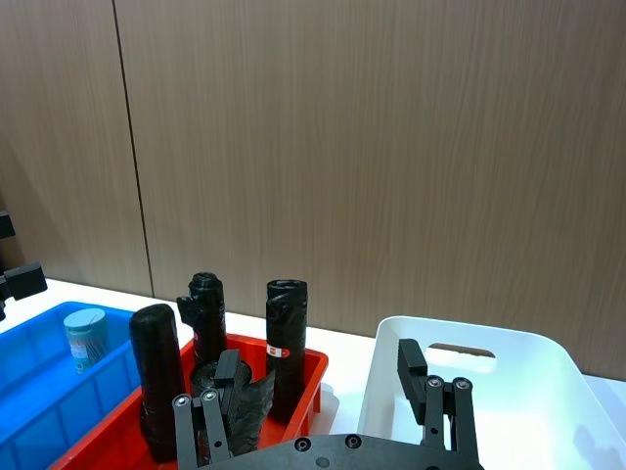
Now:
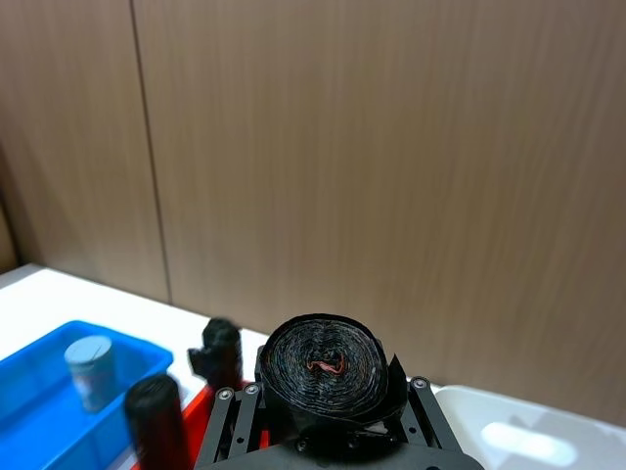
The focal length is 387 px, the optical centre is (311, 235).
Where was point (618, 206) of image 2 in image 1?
[512, 169]
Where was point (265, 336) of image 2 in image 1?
[242, 314]
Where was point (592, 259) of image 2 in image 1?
[500, 214]
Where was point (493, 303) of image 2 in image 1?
[431, 260]
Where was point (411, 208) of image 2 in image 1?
[359, 185]
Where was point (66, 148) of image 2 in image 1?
[54, 157]
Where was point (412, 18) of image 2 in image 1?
[348, 34]
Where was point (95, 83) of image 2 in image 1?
[85, 98]
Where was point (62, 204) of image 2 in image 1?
[48, 210]
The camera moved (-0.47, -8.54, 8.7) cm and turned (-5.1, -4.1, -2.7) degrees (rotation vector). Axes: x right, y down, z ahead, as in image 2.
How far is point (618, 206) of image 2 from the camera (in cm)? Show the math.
In image 1: (512, 169)
Lens distortion: small
Without the rotation = (512, 169) rotated by (5.1, 4.1, 2.7) degrees = (557, 140)
Shift in y = 140 − 206 = -66 px
Pixels from centre = 140 − 235 = -95 px
Depth = (focal length × move down − pixels from centre × move ahead) ÷ shift = (387 × (-8.54) − (-95) × 8.7) ÷ (-66) = (-3304.98 − (-826.5)) ÷ (-66) = -2478.48 ÷ (-66) = 37.6 cm
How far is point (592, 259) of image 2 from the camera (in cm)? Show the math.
In image 1: (500, 214)
Lens distortion: small
Without the rotation = (500, 214) rotated by (5.1, 4.1, 2.7) degrees = (539, 188)
Shift in y = 188 − 259 = -71 px
Pixels from centre = 188 − 235 = -47 px
Depth = (focal length × move down − pixels from centre × move ahead) ÷ shift = (387 × (-8.54) − (-47) × 8.7) ÷ (-71) = (-3304.98 − (-408.9)) ÷ (-71) = -2896.08 ÷ (-71) = 40.8 cm
